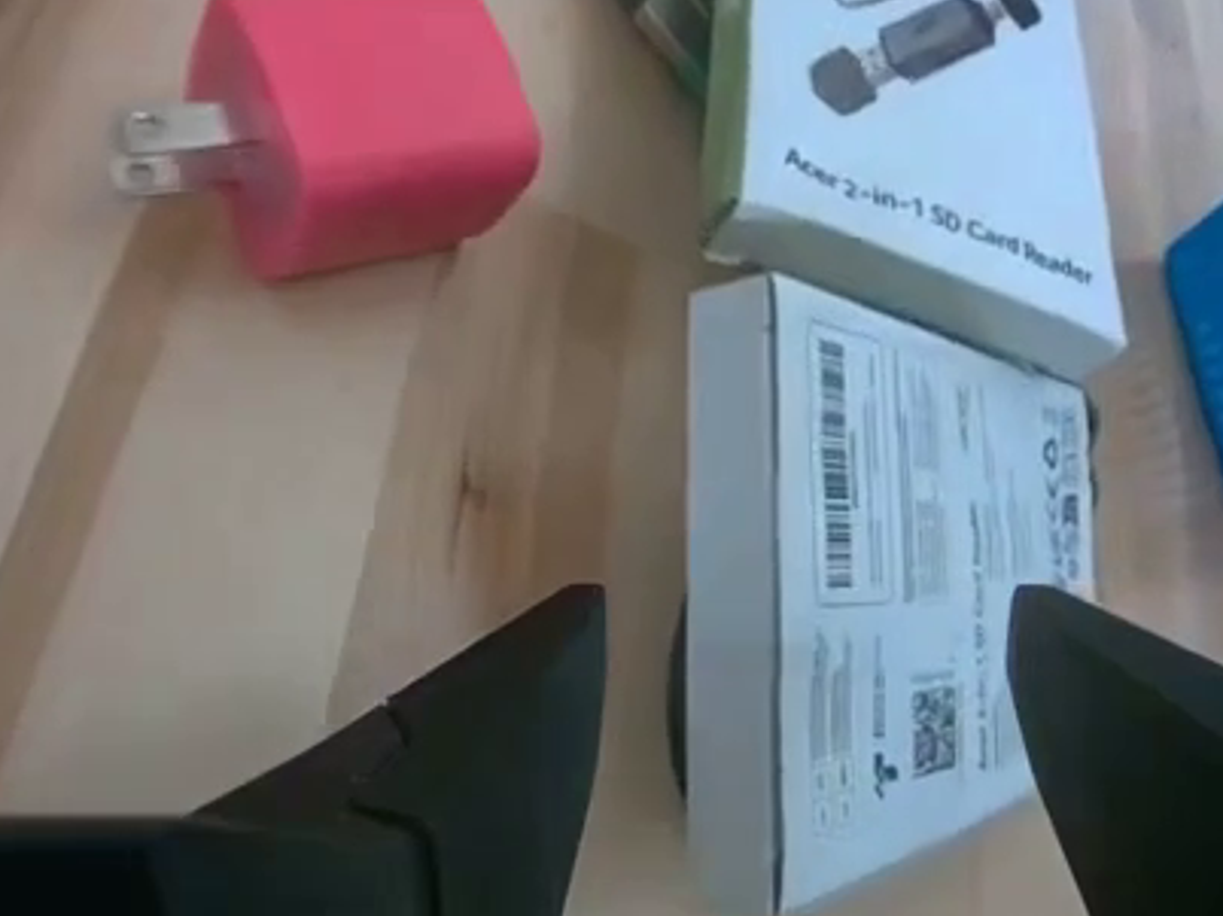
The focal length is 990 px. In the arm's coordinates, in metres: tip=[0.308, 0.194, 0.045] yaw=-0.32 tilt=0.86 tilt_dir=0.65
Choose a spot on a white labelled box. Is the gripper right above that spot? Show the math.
White labelled box: at (883, 597)
Where the gripper would land: (555, 670)
Error right in the picture ≈ 0.033 m
Error up in the picture ≈ 0.009 m
Picture right, in the arm's axes = (cos(yaw), sin(yaw)) = (cos(-0.32), sin(-0.32)) = (0.949, -0.315)
Picture up, in the arm's axes = (-sin(yaw), cos(yaw)) = (0.315, 0.949)
Move = error right × picture right + error up × picture up = 0.033 × (0.949, -0.315) + 0.009 × (0.315, 0.949) = (0.034, -0.002) m
Target = tip + move = (0.308, 0.194) + (0.034, -0.002) = (0.342, 0.192) m
Distance to move = √(0.034² + (-0.002)²) = 0.034 m
Lined up (within 0.02 m)? 0.034 ≥ 0.02, so no
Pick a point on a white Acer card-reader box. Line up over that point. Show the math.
White Acer card-reader box: at (914, 111)
Where the gripper would land: (555, 670)
Error right in the picture ≈ 0.048 m
Error up in the picture ≈ 0.102 m
Picture right, in the arm's axes = (cos(yaw), sin(yaw)) = (cos(-0.32), sin(-0.32)) = (0.949, -0.315)
Picture up, in the arm's axes = (-sin(yaw), cos(yaw)) = (0.315, 0.949)
Move = error right × picture right + error up × picture up = 0.048 × (0.949, -0.315) + 0.102 × (0.315, 0.949) = (0.078, 0.082) m
Target = tip + move = (0.308, 0.194) + (0.078, 0.082) = (0.386, 0.276) m
Distance to move = √(0.078² + 0.082²) = 0.113 m
Already lined up (within 0.02 m)? 0.113 ≥ 0.02, so no
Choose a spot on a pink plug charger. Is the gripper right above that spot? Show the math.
Pink plug charger: at (366, 86)
Where the gripper would land: (555, 670)
Error right in the picture ≈ -0.047 m
Error up in the picture ≈ 0.073 m
Picture right, in the arm's axes = (cos(yaw), sin(yaw)) = (cos(-0.32), sin(-0.32)) = (0.949, -0.315)
Picture up, in the arm's axes = (-sin(yaw), cos(yaw)) = (0.315, 0.949)
Move = error right × picture right + error up × picture up = -0.047 × (0.949, -0.315) + 0.073 × (0.315, 0.949) = (-0.022, 0.084) m
Target = tip + move = (0.308, 0.194) + (-0.022, 0.084) = (0.286, 0.278) m
Distance to move = √((-0.022)² + 0.084²) = 0.087 m
Lined up (within 0.02 m)? 0.087 ≥ 0.02, so no
